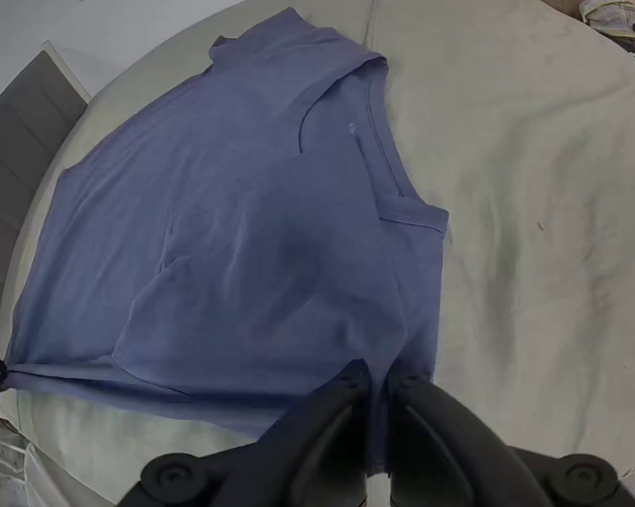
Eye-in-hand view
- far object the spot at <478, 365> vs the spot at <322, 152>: the spot at <322, 152>
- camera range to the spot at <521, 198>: 6 inches
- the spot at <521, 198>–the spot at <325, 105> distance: 7 inches
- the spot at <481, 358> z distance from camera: 5 inches
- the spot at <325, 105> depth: 9 inches
